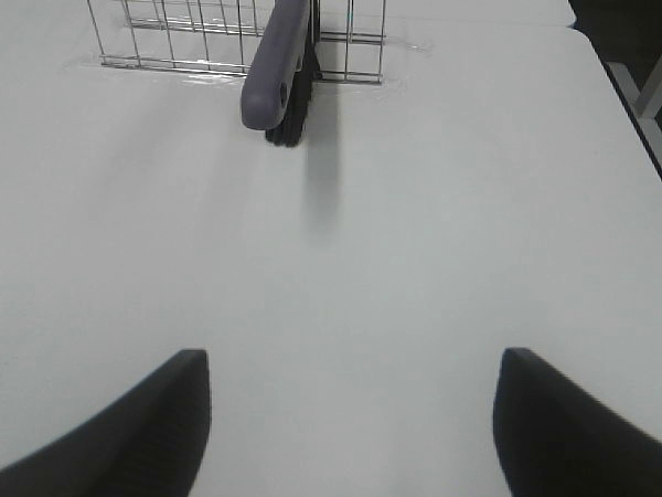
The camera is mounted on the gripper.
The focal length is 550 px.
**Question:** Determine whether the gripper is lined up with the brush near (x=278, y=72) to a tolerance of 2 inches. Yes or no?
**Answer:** No

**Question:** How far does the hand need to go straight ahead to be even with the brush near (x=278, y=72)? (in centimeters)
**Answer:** 28.4 centimeters

